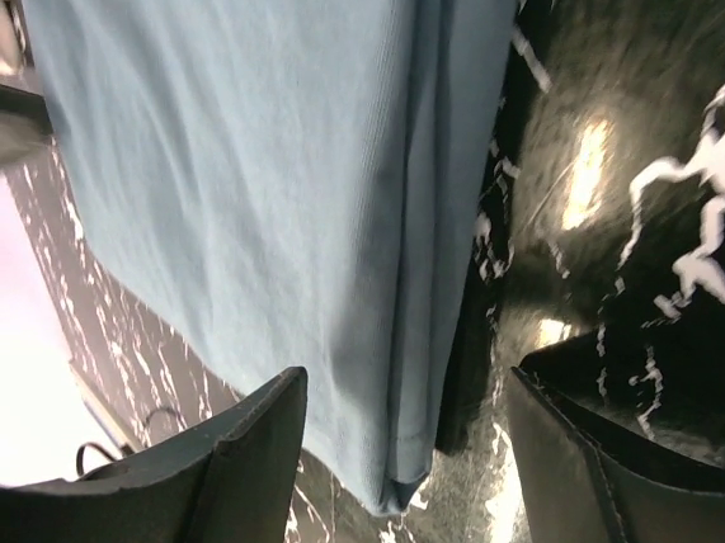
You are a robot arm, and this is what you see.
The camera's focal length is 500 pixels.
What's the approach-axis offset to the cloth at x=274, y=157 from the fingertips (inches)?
about 2.0 in

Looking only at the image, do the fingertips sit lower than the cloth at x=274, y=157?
yes

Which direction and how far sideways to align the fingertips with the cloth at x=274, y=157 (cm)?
left 4.0 cm

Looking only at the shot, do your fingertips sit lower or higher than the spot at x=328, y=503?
higher

